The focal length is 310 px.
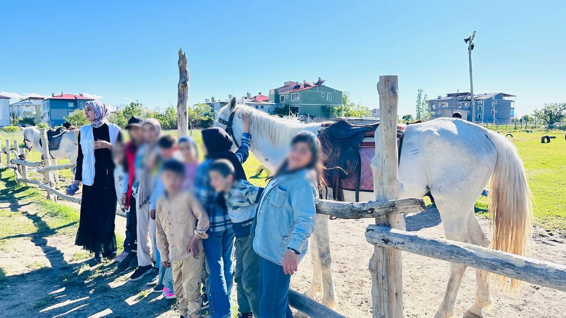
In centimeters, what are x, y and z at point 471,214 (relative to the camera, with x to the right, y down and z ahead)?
(207, 61, 345)

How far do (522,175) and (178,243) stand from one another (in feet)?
11.2

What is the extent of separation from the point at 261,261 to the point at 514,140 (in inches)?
1042

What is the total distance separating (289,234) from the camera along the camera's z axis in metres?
1.93

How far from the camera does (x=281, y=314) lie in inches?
82.2

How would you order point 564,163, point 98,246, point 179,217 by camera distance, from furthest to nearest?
1. point 564,163
2. point 98,246
3. point 179,217

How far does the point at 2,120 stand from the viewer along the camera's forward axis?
197 feet

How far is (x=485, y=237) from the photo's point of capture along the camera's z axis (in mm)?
3455

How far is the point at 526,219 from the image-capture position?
10.7 feet

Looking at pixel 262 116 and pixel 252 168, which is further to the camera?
pixel 252 168

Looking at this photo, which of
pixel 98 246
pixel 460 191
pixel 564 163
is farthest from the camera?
pixel 564 163

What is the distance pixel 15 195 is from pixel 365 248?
32.1ft

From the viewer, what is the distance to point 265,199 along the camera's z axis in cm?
197

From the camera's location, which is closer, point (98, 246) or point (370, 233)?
point (370, 233)

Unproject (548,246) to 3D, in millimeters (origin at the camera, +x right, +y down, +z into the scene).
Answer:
(3975, 1305, 4707)

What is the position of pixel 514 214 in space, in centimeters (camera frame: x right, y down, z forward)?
(240, 57, 325)

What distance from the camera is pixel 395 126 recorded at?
2.27 m

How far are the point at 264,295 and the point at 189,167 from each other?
4.62 ft

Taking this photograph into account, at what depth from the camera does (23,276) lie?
429cm

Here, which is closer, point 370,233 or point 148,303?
point 370,233

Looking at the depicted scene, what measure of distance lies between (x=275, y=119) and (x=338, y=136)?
0.72 metres

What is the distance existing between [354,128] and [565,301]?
2887 mm

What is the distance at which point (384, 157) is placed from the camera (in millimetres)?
2303
